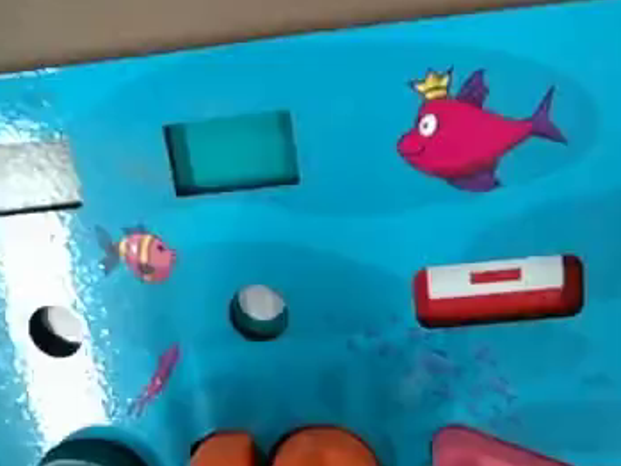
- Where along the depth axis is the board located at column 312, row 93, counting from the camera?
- 13 cm
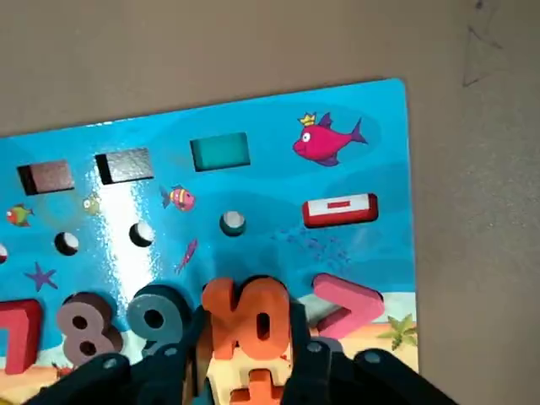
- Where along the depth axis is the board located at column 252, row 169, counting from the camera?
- 15 cm
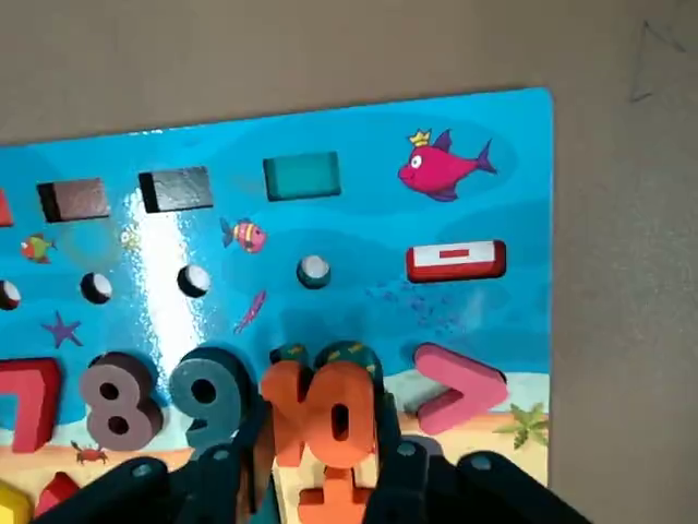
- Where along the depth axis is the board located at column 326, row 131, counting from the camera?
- 14 cm
